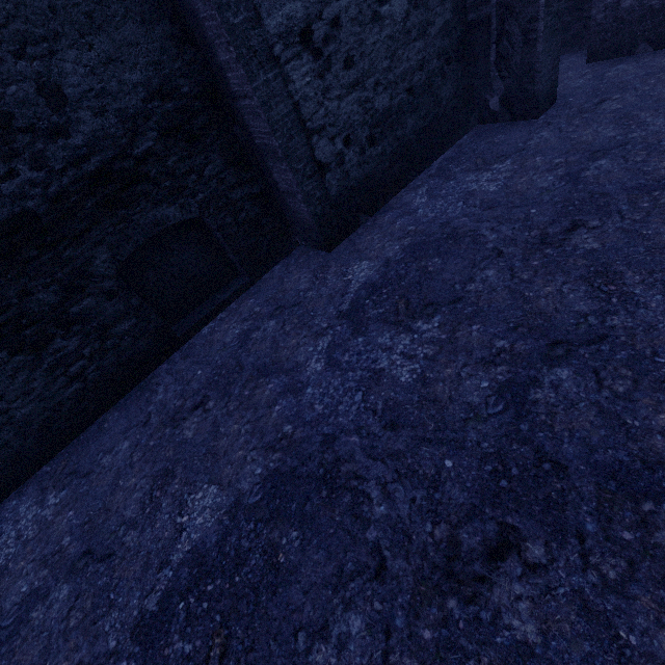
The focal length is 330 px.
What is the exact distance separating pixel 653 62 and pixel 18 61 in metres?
8.66

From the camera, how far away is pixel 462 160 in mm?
5645

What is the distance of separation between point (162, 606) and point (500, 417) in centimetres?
301

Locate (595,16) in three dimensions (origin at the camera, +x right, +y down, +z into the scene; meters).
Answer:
(4.64, -5.58, 5.86)

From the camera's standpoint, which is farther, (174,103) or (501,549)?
(174,103)

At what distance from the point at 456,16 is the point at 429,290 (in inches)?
187

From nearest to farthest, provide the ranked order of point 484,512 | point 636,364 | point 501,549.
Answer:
point 501,549
point 484,512
point 636,364

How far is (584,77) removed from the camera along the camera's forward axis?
601 cm

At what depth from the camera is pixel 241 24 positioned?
3488mm

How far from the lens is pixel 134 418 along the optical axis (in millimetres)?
4320

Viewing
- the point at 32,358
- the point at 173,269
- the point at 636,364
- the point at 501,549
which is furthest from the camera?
the point at 173,269

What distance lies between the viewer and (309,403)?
11.1 feet

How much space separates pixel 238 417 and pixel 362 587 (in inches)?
80.2

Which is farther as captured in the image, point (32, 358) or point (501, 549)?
point (32, 358)

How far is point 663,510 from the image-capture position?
6.20 ft

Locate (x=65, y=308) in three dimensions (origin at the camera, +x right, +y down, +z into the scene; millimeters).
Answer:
(-3169, -290, 3953)

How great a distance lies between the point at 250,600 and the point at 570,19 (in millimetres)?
10707

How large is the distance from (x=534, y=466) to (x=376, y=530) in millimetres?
1182

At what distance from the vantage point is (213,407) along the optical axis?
12.7 feet

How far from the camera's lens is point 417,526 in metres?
2.30

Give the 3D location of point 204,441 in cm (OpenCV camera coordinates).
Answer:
(-138, 117, 359)

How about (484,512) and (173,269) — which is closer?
(484,512)

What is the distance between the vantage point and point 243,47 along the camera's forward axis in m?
3.57
